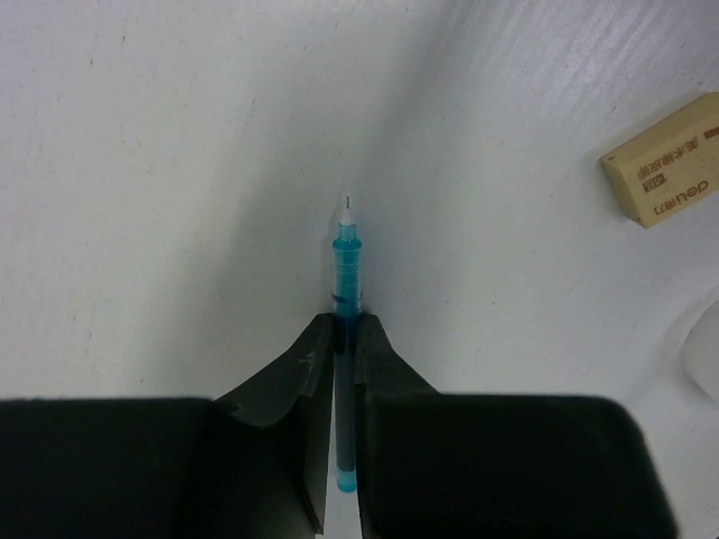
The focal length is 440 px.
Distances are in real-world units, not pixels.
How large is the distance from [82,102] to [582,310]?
16.1cm

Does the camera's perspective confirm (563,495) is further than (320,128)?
No

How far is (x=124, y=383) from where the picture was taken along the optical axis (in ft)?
0.520

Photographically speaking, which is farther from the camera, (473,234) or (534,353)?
(534,353)

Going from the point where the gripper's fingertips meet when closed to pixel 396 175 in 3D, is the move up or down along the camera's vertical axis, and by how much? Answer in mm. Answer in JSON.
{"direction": "up", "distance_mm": 44}

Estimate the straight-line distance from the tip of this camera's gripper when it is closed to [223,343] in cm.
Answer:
4.2

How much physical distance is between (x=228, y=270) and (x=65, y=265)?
0.051 meters

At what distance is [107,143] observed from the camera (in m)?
0.119

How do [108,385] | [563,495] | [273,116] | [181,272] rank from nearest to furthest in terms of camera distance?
[563,495], [273,116], [181,272], [108,385]

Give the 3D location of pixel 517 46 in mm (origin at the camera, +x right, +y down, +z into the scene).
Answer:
(39, -57, 109)

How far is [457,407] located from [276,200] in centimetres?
10.3

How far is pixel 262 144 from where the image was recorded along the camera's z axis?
11.9 centimetres

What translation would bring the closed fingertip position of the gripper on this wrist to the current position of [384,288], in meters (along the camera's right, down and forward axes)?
(0.013, -0.012, -0.009)

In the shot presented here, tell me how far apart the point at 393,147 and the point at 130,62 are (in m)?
0.070

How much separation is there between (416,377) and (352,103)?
72 millimetres

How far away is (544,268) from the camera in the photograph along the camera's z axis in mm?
138

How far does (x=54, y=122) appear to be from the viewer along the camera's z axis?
116 millimetres

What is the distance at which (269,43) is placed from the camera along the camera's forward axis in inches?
4.24

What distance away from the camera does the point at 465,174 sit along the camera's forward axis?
12.4cm

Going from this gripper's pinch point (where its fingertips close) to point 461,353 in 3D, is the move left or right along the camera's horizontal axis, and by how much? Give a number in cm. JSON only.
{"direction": "right", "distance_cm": 4.0}

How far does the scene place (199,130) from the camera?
0.117 metres

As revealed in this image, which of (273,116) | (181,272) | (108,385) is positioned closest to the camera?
(273,116)

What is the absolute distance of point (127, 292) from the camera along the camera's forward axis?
5.54 inches

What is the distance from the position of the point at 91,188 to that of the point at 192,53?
0.049 metres

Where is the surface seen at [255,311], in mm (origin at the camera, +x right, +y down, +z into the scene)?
(-35, 12, 144)

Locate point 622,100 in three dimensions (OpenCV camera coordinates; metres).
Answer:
(0.069, -0.046, 0.115)
